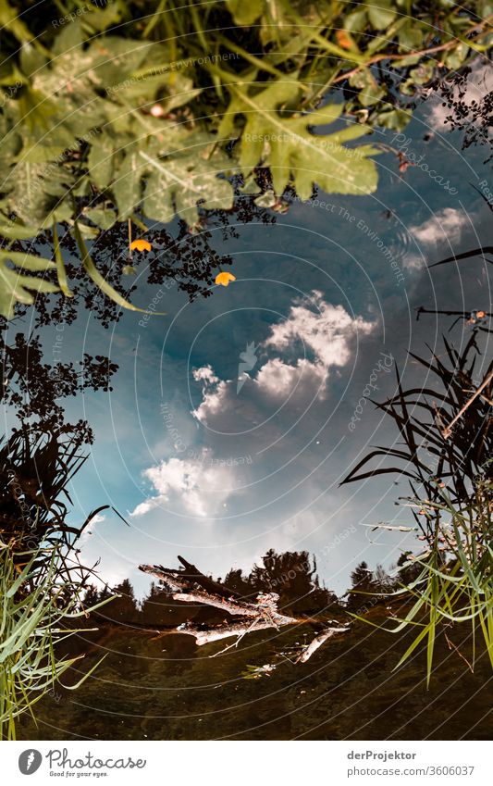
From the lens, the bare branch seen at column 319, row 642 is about 3.13 m away.
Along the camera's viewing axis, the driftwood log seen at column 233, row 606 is 3.05 m out.
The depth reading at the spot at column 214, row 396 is 3.60 m.
